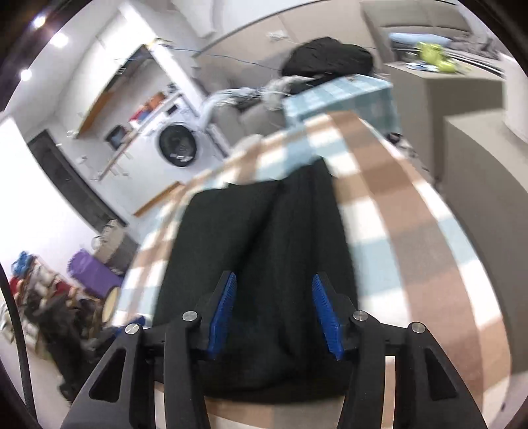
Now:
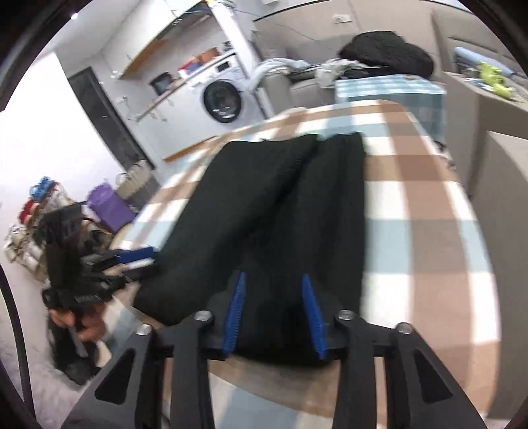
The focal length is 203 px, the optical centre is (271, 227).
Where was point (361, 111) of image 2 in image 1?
[316, 131]
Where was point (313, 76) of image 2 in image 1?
[260, 100]
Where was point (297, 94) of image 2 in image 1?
[248, 122]
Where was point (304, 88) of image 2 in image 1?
[254, 114]
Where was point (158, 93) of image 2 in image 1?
[115, 148]
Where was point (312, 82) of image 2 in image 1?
[259, 107]
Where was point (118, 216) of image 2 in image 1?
[103, 281]
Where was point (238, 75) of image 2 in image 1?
[188, 115]
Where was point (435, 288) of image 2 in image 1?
[429, 291]
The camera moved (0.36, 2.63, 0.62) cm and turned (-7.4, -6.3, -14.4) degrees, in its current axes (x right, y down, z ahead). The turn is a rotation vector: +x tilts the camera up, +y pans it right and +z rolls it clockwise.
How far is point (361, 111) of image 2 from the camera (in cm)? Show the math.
In image 1: (316, 131)
Lens distortion: too large to triangulate
Depth ≈ 40.3 cm
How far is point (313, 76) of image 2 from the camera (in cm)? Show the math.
In image 1: (260, 100)
Lens distortion: too large to triangulate
Depth ≈ 134.7 cm
